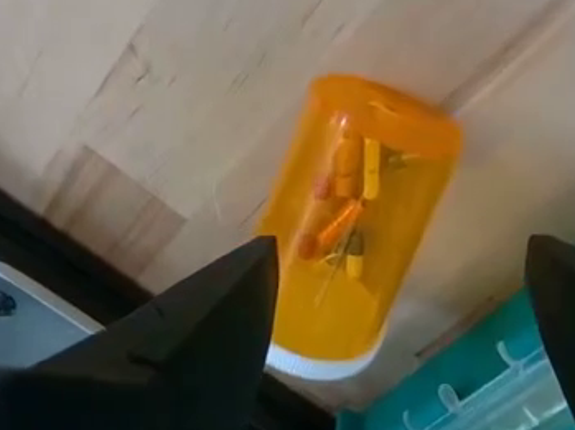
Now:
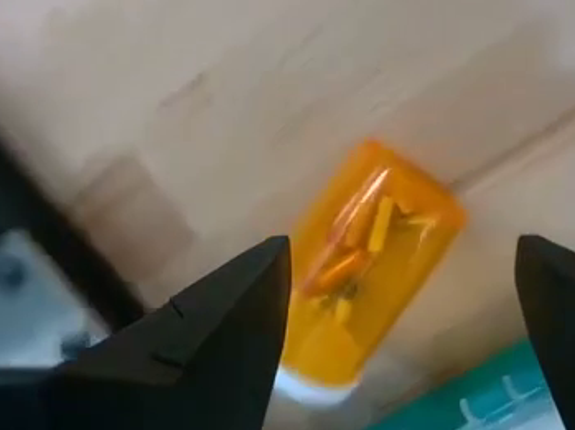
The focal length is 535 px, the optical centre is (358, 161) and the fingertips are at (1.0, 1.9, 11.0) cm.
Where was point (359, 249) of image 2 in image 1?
[353, 198]
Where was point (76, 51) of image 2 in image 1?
out of view
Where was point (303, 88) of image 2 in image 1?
[246, 29]
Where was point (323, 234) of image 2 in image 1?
[303, 192]
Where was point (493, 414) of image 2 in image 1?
[532, 355]
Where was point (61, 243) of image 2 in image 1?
[48, 253]
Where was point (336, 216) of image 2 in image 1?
[313, 171]
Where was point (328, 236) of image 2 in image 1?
[311, 192]
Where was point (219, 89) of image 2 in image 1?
[156, 53]
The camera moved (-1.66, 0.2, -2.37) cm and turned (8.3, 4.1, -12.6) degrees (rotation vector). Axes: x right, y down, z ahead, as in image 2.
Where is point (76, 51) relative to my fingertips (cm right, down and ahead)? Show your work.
Same point in image 1: out of view, so can't triangulate
Depth ≈ 17.2 cm
Right of the camera = (x - centre x) · depth / focal length = (76 - 358) · 17.2 / 535 = -9.1 cm
Down from the camera = (y - centre y) · depth / focal length = (51 - 161) · 17.2 / 535 = -3.5 cm
From the fingertips = (right, down, depth) - fingertips = (-9.1, -3.5, 17.2) - (1.0, 1.9, 11.0) = (-10.1, -5.4, 6.2) cm
Between the fingers? no
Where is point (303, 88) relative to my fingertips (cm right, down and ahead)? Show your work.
Same point in image 1: (246, 29)
Lens distortion: small
Without the rotation = (246, 29) rotated by (-8.3, -4.1, 12.6) degrees = (232, 82)
Disparity in x = 232 - 303 = -71 px
Pixels from centre = 232 - 358 = -126 px
Depth = (focal length · move right - pixels from centre · move ahead) / disparity = (535 · (-1.66) - (-126) · (-2.37)) / (-71) = (-888.1 - 298.62) / (-71) = -1186.72 / (-71) = 16.7 cm
Right of the camera = (x - centre x) · depth / focal length = (303 - 358) · 16.7 / 535 = -1.7 cm
Down from the camera = (y - centre y) · depth / focal length = (88 - 161) · 16.7 / 535 = -2.3 cm
From the fingertips = (right, down, depth) - fingertips = (-1.7, -2.3, 16.7) - (1.0, 1.9, 11.0) = (-2.7, -4.2, 5.7) cm
Between the fingers? no
